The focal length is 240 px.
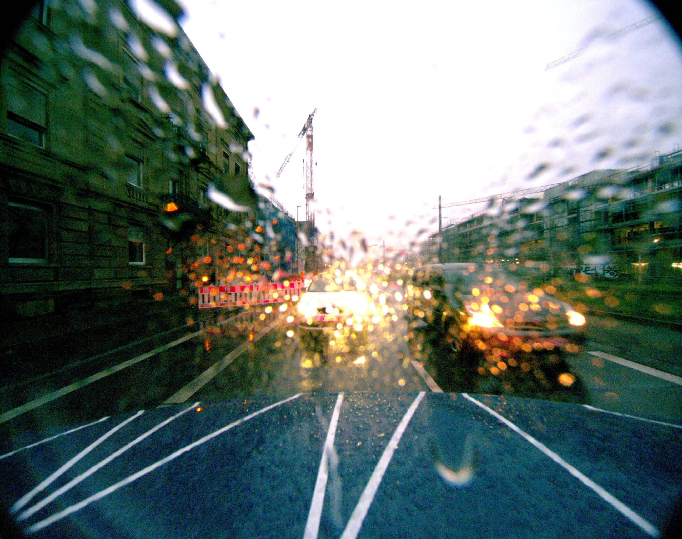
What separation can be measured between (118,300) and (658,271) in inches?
2482

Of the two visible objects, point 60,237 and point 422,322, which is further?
point 60,237

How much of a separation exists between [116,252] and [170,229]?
133 inches

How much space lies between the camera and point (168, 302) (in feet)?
38.7

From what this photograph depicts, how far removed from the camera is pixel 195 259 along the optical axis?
15.0 metres

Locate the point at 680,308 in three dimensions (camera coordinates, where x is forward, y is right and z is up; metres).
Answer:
(9.59, 13.55, -1.43)

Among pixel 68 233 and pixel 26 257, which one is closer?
pixel 26 257

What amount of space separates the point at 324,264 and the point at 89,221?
92.6 feet

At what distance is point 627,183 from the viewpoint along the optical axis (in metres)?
39.5

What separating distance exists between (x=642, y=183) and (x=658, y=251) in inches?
467

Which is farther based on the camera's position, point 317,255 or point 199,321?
point 317,255

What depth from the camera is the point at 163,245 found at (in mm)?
12401

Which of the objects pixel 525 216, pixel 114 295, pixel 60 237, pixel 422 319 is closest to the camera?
pixel 422 319

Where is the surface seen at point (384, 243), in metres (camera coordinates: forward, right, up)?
(66.67, 11.82, 8.06)

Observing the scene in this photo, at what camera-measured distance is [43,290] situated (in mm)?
7543

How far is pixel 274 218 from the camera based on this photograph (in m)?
27.0

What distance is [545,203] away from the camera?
2478 inches

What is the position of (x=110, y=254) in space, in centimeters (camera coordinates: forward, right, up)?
(956, -927, 70)

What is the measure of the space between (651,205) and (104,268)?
6277 cm

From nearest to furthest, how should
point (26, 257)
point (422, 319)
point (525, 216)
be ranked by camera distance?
point (422, 319) → point (26, 257) → point (525, 216)

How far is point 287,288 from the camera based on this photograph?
1115 cm

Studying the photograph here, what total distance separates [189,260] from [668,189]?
6024 centimetres

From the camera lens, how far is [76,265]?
27.6 ft
